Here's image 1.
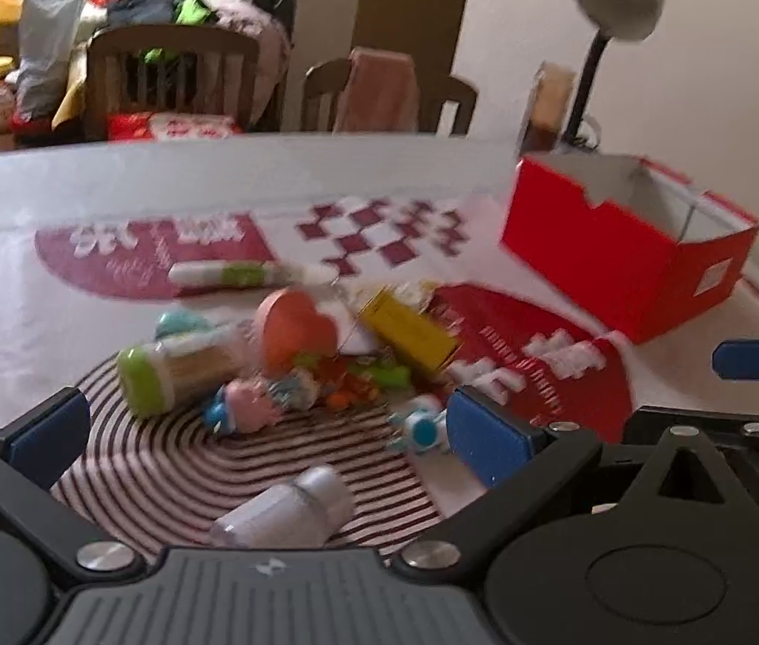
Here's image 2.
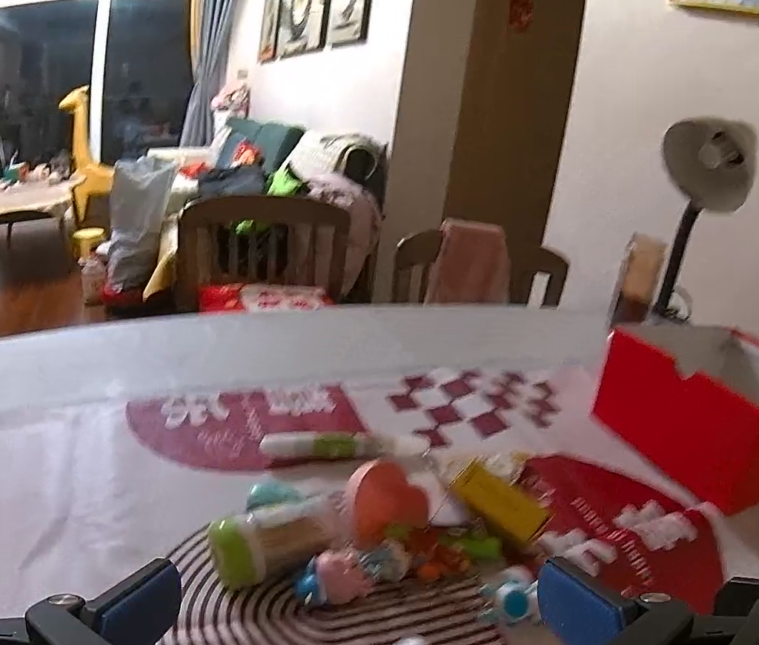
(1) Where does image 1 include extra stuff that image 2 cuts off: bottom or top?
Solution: bottom
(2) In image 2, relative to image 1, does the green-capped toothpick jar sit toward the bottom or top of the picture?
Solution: bottom
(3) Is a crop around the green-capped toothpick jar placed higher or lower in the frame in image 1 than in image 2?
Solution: higher
